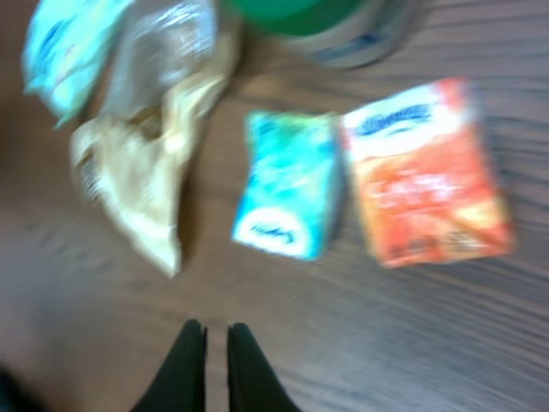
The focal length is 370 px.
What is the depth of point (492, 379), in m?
0.170
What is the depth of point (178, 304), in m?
0.280
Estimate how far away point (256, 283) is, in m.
0.239
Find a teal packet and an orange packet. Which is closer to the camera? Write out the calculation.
Teal packet: at (289, 204), depth: about 18.8 cm
Orange packet: at (429, 199), depth: about 15.5 cm
Depths: 15.5 < 18.8
Closer: orange packet
